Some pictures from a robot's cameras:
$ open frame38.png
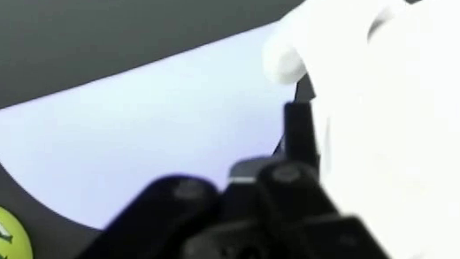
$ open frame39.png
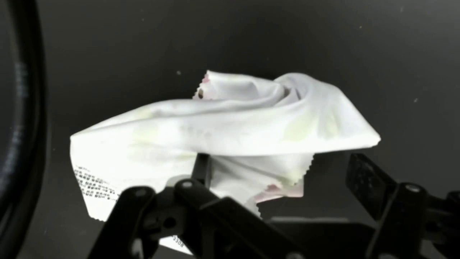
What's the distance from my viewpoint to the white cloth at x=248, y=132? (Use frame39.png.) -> About 0.146 meters.
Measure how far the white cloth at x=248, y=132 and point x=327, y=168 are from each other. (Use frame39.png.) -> About 0.075 meters.
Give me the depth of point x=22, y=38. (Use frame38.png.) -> About 0.504 meters.
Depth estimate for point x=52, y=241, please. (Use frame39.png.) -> About 0.230 meters.
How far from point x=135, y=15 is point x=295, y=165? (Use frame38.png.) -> About 0.369 meters.
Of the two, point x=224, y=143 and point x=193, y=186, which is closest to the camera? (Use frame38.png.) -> Point x=193, y=186.
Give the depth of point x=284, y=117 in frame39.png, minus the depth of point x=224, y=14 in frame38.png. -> -0.316 meters.
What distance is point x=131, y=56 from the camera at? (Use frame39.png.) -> About 0.168 meters.
